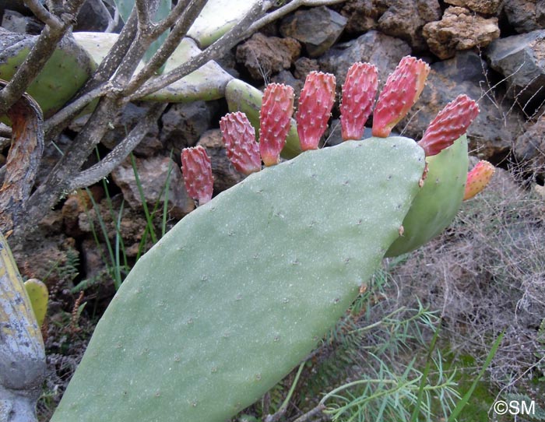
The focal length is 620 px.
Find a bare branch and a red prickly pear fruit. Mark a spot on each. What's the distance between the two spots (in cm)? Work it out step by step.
Bare branch: at (118, 150), depth: about 72.1 cm
Red prickly pear fruit: at (275, 121), depth: about 51.0 cm
Difference in the image plane: about 18.2 cm
Depth difference = 72.1 - 51.0 = 21.1 cm
Distance = sqrt(difference in the image plane^2 + depth difference^2) = sqrt(18.2^2 + 21.1^2) = 27.9 cm
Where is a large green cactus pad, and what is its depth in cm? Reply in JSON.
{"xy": [177, 89], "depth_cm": 73.2}
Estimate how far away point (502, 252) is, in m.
0.925
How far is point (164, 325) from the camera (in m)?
0.471
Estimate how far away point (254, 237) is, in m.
0.492
